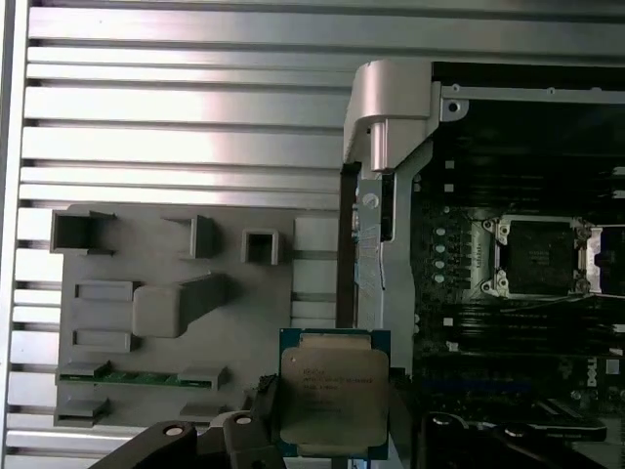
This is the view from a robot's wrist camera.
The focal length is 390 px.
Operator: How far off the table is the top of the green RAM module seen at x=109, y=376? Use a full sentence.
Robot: The top of the green RAM module seen at x=109, y=376 is 2.9 cm above the table.
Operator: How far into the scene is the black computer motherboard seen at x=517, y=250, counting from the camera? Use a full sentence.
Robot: The black computer motherboard seen at x=517, y=250 is at a depth of 34.3 cm.
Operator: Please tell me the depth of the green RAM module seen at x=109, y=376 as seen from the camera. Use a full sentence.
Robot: The green RAM module seen at x=109, y=376 lies at roughly 34.9 cm from the camera.
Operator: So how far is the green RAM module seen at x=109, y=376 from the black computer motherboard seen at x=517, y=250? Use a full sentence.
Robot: The actual distance between the green RAM module seen at x=109, y=376 and the black computer motherboard seen at x=517, y=250 is close to 38.4 cm.
